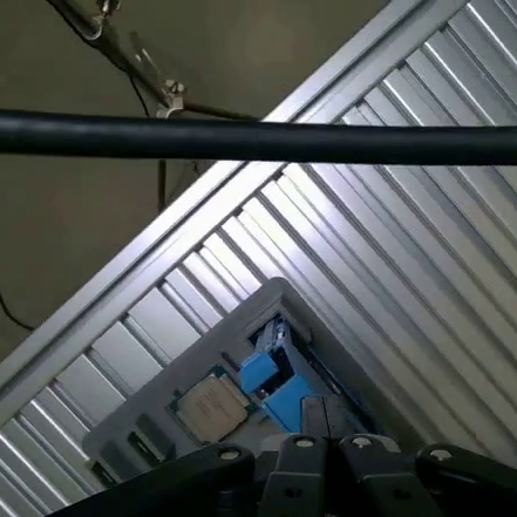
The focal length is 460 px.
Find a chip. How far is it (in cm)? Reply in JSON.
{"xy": [212, 408], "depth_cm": 33.6}
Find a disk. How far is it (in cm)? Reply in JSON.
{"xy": [286, 401], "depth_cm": 19.0}
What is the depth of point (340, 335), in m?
0.35
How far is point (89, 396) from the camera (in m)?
0.36
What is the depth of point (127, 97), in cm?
118.1
